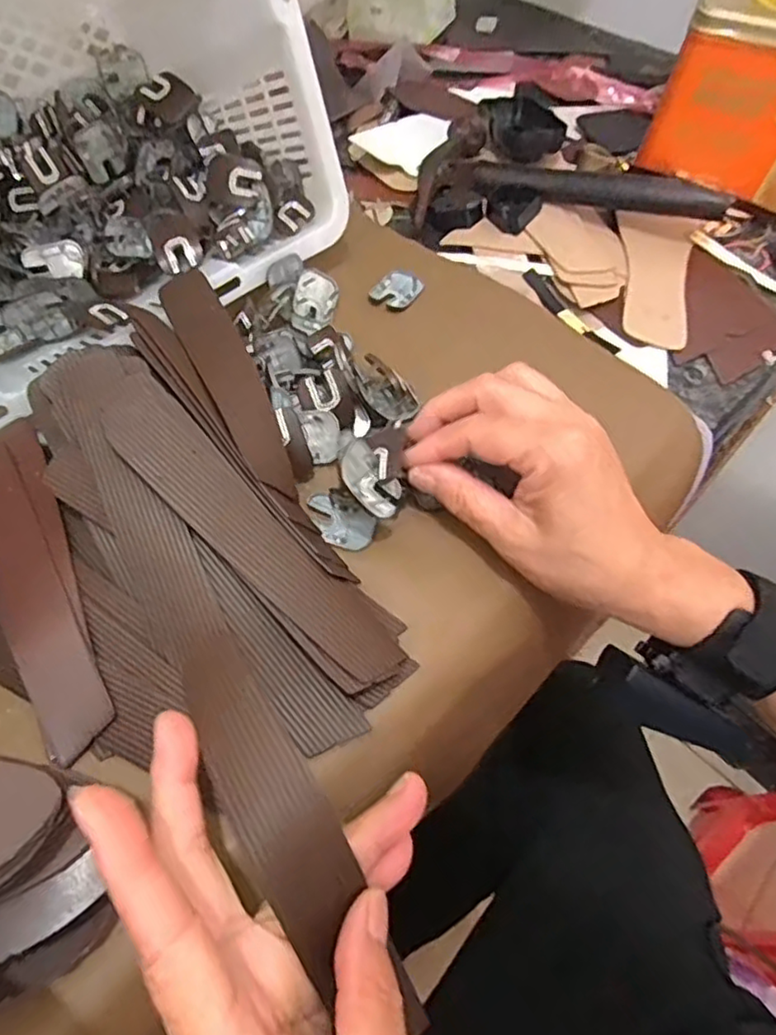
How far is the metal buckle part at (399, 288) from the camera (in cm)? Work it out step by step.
Endpoints: (412, 272), (380, 306)
Actual size ≈ 3.2 cm
Apparent size = √((412 - 380)² + (306 - 272)²) = 47 px
Focal length ≈ 640 px
Distance from the camera = focal length · actual size / apparent size = 640 · 3.2 / 47 = 43.6 cm
